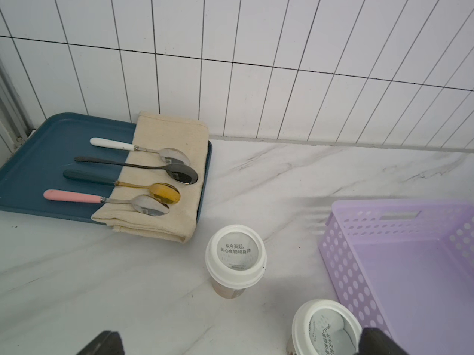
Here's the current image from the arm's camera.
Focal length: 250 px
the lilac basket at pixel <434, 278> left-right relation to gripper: Right
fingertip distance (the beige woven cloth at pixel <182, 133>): 42.5 cm
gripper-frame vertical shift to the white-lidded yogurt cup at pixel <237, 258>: 10.3 cm down
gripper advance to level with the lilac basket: 23.7 cm
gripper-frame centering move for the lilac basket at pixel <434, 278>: 31.9 cm right, 20.0 cm down
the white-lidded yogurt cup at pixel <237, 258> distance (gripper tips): 19.7 cm
